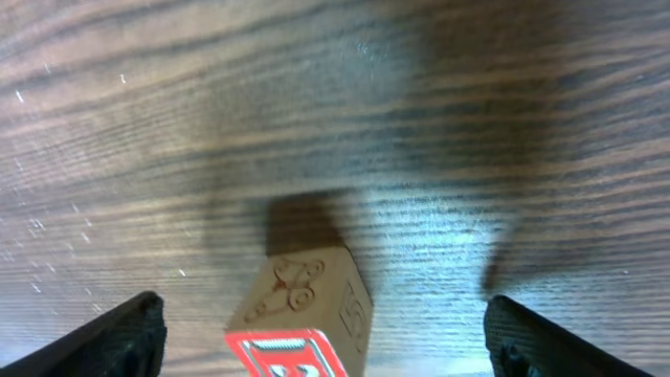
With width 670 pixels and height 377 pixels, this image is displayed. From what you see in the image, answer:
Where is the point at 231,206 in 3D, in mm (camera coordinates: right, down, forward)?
(-32, 6, 108)

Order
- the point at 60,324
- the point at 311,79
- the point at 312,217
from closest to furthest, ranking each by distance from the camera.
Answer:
the point at 311,79, the point at 312,217, the point at 60,324

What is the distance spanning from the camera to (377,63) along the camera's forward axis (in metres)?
0.076

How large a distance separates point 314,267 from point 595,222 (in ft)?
0.242

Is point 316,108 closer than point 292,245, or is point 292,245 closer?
point 316,108

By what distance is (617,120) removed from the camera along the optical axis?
71 millimetres

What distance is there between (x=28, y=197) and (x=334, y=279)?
124mm

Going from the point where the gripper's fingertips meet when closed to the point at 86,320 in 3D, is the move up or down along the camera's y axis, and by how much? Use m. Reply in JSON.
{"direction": "down", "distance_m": 0.032}

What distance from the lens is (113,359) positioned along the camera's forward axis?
7.4 centimetres

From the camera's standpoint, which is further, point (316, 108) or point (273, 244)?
point (273, 244)

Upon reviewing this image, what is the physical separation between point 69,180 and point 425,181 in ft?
0.398

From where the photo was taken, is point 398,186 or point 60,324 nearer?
point 398,186

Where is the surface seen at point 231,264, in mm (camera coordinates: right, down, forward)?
(-36, 28, 121)

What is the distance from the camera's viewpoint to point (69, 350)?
2.48 inches

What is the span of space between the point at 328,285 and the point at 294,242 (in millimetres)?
21

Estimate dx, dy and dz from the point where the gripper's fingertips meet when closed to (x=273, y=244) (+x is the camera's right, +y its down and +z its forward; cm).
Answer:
(-1.9, -1.6, 1.7)

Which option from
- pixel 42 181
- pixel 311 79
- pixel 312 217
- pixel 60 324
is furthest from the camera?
pixel 60 324

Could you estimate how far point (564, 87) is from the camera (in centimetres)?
7.0

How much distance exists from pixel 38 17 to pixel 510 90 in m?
0.121

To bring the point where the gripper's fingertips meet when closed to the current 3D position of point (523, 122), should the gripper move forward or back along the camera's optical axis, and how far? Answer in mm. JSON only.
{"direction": "back", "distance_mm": 20}

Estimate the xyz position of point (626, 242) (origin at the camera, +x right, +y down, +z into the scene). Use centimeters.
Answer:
(7.3, 1.4, 8.3)

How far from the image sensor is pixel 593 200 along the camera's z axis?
8.0 cm

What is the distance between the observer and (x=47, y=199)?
0.418 feet

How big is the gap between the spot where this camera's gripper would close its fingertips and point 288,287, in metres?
0.014

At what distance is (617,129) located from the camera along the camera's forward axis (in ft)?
0.234

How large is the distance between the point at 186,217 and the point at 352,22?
0.082 meters

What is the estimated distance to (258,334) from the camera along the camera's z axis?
8.8 centimetres
